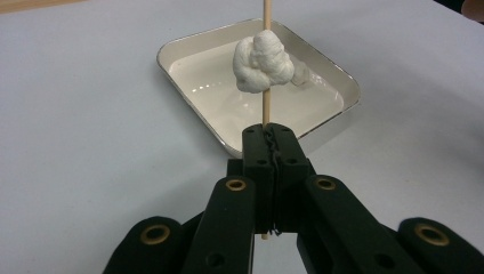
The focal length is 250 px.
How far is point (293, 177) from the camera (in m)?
0.078
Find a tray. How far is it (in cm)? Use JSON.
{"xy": [194, 59], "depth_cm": 25.0}
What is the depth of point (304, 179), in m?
0.077
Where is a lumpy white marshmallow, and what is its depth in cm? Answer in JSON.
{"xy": [263, 65], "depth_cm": 11.2}
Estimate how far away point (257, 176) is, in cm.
7.8
